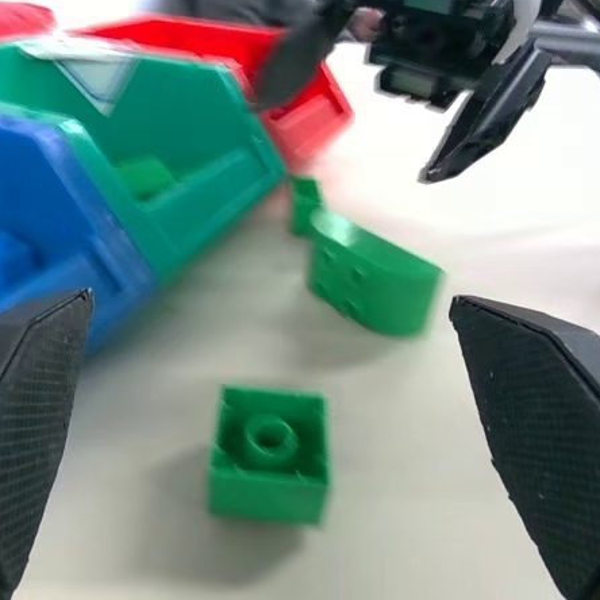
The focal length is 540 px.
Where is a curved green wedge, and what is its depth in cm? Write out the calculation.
Position in the image: (372, 275)
Edges: (311, 249), (429, 311)
Size in pixels = sqrt((429 - 311)^2 + (311 - 249)^2) = 133 px
Actual size ≈ 5.5 cm
Distance from the camera = focal length * actual size / size in pixels = 540 * 5.5 / 133 = 22.3 cm
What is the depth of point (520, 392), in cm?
7.9
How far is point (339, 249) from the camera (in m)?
0.217
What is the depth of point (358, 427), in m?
0.176
